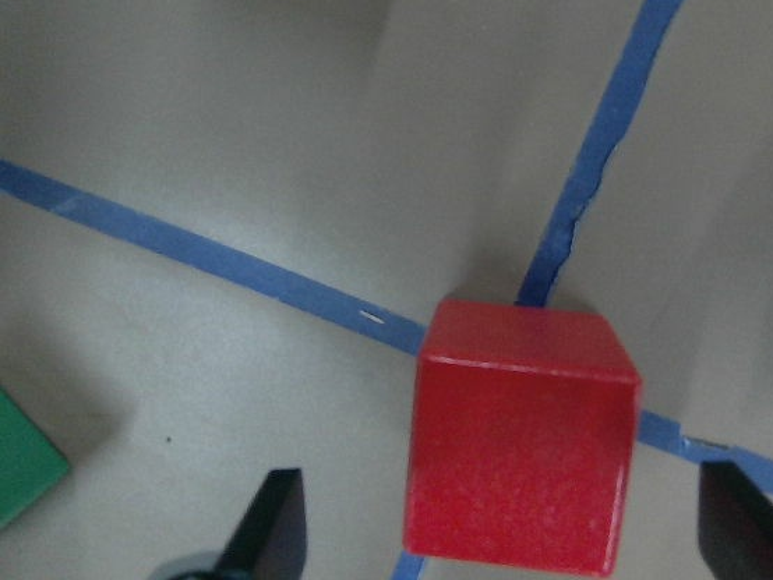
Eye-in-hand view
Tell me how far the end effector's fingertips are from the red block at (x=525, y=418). 2.8 centimeters
